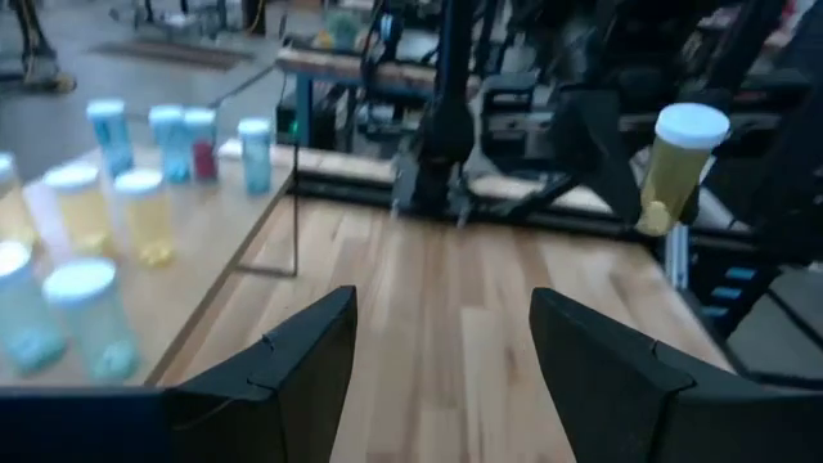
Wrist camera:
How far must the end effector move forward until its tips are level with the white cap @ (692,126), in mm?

95 mm

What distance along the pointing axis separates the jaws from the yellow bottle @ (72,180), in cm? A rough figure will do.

15 cm

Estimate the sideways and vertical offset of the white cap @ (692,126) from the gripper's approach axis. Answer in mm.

Right: 115 mm, then up: 38 mm

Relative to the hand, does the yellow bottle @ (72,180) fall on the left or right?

Left

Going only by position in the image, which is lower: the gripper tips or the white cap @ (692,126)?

The gripper tips

